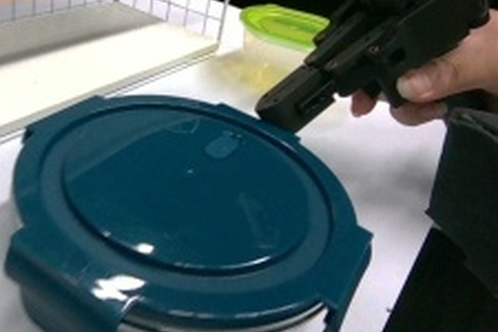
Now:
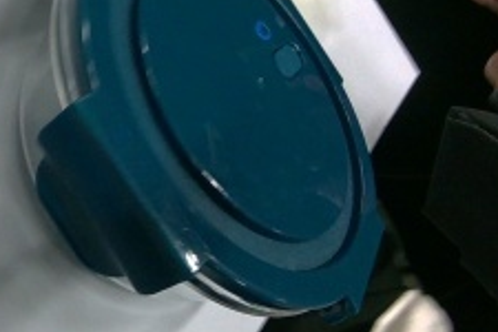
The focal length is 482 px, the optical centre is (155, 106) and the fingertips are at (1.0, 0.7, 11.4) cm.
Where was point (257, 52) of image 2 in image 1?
[185, 151]
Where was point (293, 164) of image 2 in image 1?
[236, 215]
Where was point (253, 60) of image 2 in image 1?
[180, 158]
